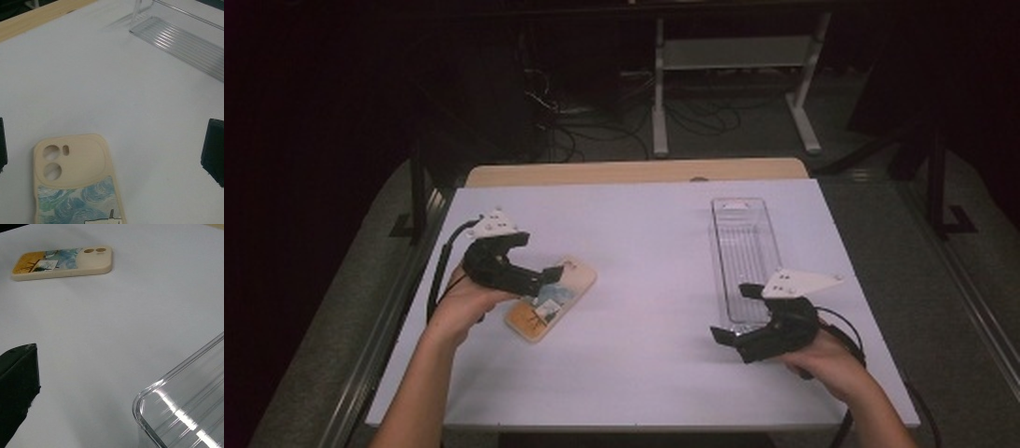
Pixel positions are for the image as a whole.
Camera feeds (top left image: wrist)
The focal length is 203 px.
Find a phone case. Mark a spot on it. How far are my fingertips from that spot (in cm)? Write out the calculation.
Where the fingertips would meet: pixel (103, 125), depth ≈ 11.4 cm
Phone case: pixel (77, 179), depth ≈ 20.6 cm
Forward = object depth - fingertip depth = 20.6 - 11.4 = 9.2 cm
Right of the fingertips ≈ -1.9 cm
Down from the fingertips ≈ 6.1 cm
Distance = √(forward² + right² + down²) = √(9.2² + (-1.9)² + 6.1²) = 11.2 cm
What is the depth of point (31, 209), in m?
0.195
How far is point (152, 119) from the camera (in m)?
0.269
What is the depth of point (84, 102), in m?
0.281
